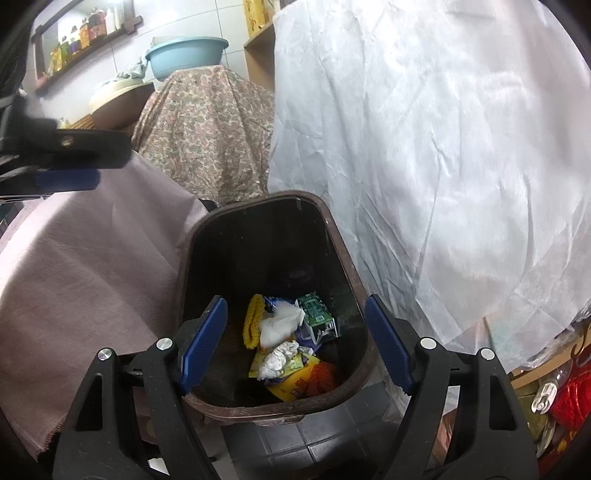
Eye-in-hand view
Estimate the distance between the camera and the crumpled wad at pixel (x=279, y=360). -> 35.0cm
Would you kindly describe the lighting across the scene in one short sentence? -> The upper part of the scene is brightly lit, while the floor and the inside of the bin are darker.
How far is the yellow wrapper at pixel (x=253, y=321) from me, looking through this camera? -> 40.8cm
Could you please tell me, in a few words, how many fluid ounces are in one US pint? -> 16 US fluid ounces
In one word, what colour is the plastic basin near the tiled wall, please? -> Blue
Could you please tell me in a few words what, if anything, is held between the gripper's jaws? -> Nothing; the jaws are open
